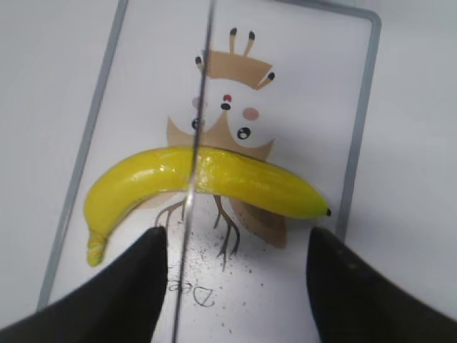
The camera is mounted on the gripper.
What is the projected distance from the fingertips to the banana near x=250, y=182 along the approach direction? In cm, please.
12.8cm.
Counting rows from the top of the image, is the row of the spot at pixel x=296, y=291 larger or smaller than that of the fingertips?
Larger.
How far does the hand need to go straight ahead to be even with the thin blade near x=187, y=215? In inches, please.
5.6in.
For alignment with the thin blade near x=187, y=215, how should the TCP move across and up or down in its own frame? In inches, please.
Left by 1.5in and down by 2.6in.
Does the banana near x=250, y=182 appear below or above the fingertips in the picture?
Above.
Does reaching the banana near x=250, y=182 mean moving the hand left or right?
Right.
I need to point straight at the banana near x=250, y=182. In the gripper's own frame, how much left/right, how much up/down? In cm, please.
Right by 1.1cm and down by 2.9cm.
